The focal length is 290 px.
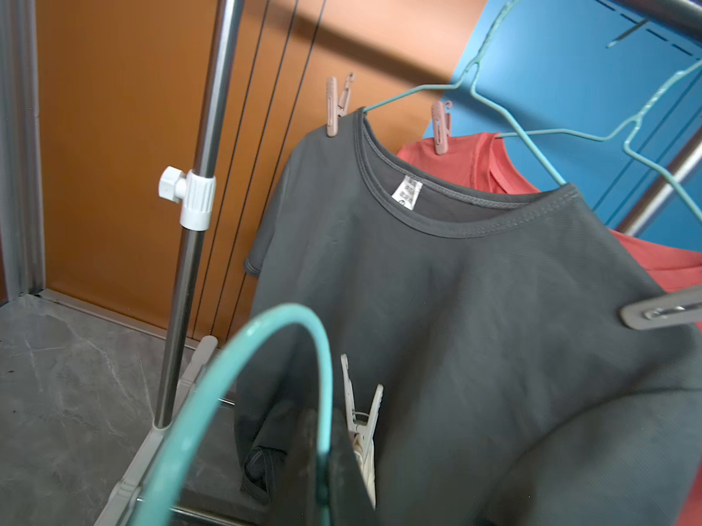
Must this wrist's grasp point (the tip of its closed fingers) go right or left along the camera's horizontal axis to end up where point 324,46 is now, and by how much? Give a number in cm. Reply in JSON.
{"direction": "left", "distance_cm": 3.1}

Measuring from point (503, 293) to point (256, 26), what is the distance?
1.479 feet

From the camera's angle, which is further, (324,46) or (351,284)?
(324,46)

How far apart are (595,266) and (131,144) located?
0.61 meters

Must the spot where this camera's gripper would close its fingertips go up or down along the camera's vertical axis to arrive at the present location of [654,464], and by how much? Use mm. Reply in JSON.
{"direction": "down", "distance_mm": 47}

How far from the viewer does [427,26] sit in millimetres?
415

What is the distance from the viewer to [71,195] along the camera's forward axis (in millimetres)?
489

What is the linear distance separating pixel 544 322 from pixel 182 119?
52.9 centimetres

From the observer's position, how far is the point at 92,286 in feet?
1.87

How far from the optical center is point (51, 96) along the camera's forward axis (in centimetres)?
42.3

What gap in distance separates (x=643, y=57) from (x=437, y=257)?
1.521 ft

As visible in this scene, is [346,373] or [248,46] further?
[248,46]

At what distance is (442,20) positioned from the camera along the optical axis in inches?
16.32

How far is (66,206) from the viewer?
498 millimetres

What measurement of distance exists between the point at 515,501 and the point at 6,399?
63.2 centimetres

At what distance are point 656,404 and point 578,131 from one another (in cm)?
44.9

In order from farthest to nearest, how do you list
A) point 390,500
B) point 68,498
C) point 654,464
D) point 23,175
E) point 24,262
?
point 24,262 > point 23,175 > point 68,498 > point 390,500 > point 654,464

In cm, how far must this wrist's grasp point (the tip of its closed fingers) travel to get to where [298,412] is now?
43.5

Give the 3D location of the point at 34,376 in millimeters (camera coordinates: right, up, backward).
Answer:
(-499, -168, -419)

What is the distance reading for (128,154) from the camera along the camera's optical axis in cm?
46.4

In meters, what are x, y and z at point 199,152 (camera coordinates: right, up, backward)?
(-0.137, 0.094, -0.253)

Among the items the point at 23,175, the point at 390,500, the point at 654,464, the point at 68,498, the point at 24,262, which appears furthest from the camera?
the point at 24,262

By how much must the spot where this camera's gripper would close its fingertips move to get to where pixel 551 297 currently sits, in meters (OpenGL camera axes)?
(0.140, 0.028, -0.112)

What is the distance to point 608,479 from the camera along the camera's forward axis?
173 mm

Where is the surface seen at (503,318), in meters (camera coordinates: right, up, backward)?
(0.109, -0.037, -0.225)

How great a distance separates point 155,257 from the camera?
54.5cm

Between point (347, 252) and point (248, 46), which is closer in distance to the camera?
point (347, 252)
